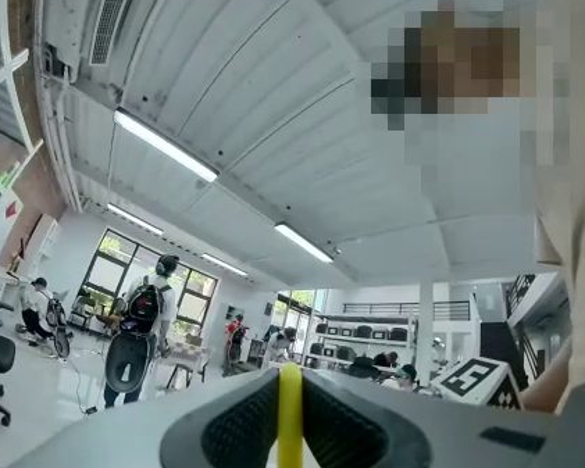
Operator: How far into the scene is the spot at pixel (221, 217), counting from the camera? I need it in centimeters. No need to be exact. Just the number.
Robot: 355
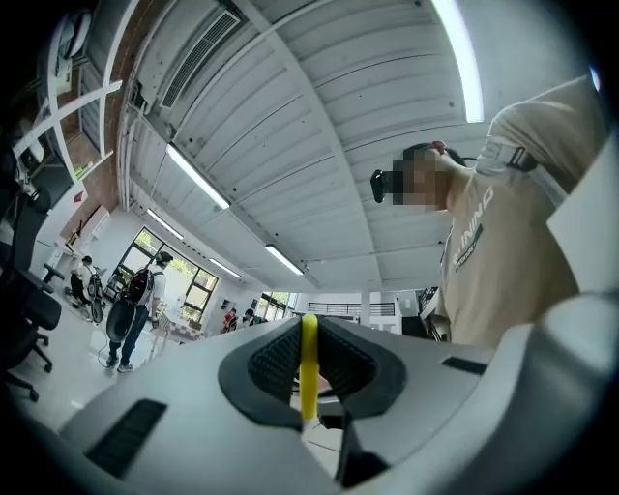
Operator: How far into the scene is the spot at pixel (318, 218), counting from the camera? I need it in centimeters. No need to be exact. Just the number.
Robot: 235
